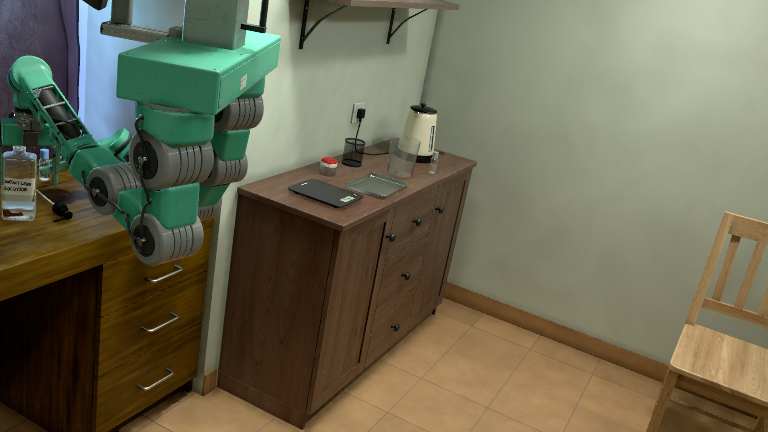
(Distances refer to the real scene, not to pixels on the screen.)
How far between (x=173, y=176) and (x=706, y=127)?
2420mm

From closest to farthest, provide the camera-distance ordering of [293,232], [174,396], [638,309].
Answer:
[293,232], [174,396], [638,309]

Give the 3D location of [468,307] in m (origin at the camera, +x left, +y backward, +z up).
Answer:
(-0.432, -3.691, -0.468)

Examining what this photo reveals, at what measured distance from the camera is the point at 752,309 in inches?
121.05

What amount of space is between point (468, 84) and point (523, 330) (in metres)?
1.231

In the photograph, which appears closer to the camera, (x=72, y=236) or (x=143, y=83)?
(x=143, y=83)

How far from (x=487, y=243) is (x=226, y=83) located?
7.964 ft

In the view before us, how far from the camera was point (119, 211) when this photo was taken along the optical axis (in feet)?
4.673

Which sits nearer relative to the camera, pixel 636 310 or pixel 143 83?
pixel 143 83

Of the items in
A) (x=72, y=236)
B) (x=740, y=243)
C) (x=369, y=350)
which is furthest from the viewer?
(x=740, y=243)

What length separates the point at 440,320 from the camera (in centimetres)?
350.5

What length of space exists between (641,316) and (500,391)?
799 millimetres

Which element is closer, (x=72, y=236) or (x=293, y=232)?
(x=72, y=236)

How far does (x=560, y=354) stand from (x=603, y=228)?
2.062 ft

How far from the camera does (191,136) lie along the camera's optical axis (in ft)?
4.271

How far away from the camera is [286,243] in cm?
238.6

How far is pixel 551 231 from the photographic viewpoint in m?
3.405

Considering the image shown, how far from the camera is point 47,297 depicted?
84.99 inches

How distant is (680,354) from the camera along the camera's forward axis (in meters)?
2.605

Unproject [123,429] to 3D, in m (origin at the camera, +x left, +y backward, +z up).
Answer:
(0.863, -2.391, -0.707)

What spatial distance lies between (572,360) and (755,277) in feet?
2.838

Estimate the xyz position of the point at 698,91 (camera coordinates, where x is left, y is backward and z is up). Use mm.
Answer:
(-1296, -2975, 513)

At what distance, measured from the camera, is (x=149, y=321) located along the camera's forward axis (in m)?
2.273
